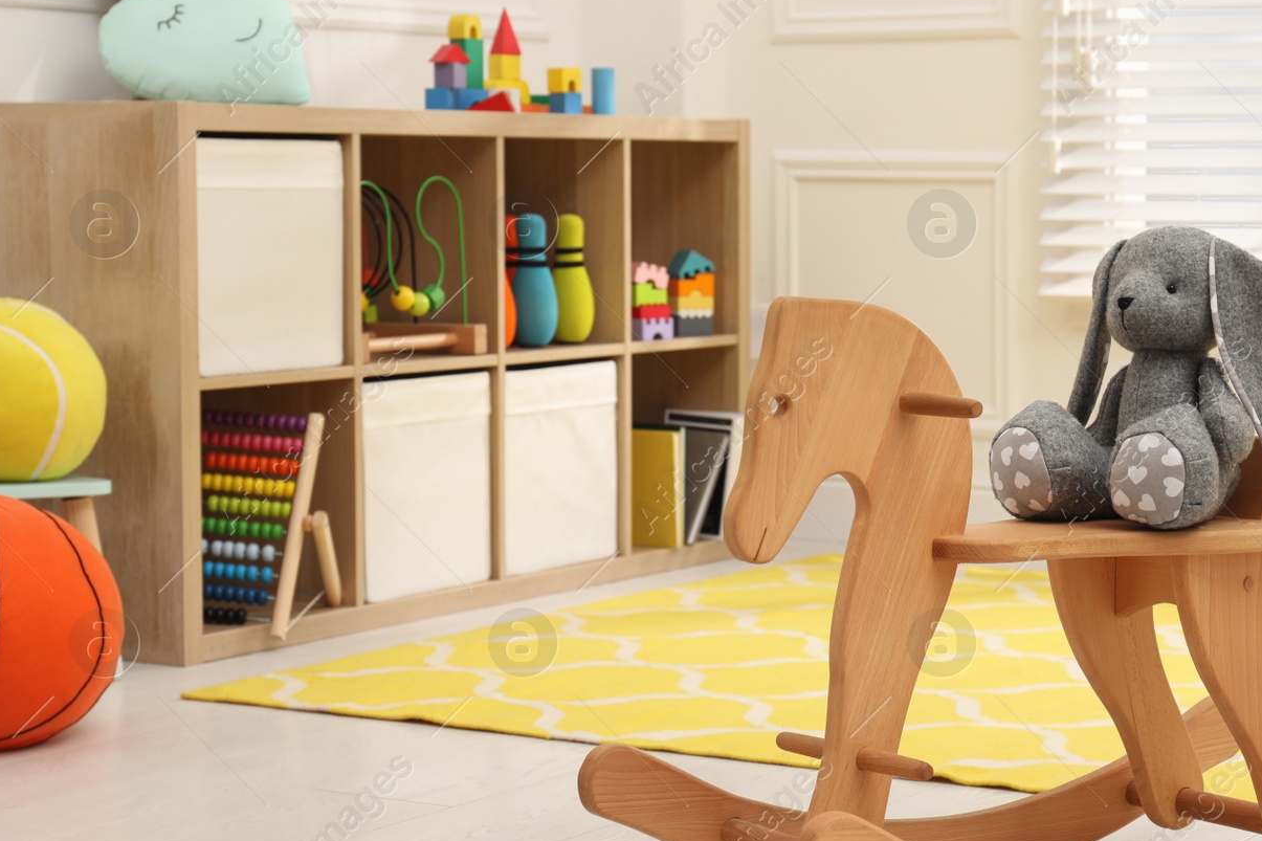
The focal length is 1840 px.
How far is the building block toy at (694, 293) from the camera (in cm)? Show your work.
Endpoints: (690, 249), (689, 336)
True span ≈ 18.2 cm
Span in the image = sqrt((690 - 689)^2 + (336 - 249)^2) = 87 px
Depth = focal length * true span / span in the image = 1840 * 18.2 / 87 = 384.9 cm
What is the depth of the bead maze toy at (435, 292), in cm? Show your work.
Endpoints: (428, 176), (427, 351)
True span ≈ 31.8 cm
Span in the image = sqrt((428 - 427)^2 + (351 - 176)^2) = 175 px
Depth = focal length * true span / span in the image = 1840 * 31.8 / 175 = 334.4 cm
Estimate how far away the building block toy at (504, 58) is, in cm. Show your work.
Endpoints: (501, 14), (520, 109)
True span ≈ 18.6 cm
Span in the image = sqrt((520 - 501)^2 + (109 - 14)^2) = 97 px
Depth = focal length * true span / span in the image = 1840 * 18.6 / 97 = 352.8 cm
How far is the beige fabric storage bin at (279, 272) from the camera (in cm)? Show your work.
Endpoints: (267, 139), (270, 371)
True span ≈ 37.1 cm
Span in the image = sqrt((270 - 267)^2 + (371 - 139)^2) = 232 px
Depth = focal length * true span / span in the image = 1840 * 37.1 / 232 = 294.2 cm
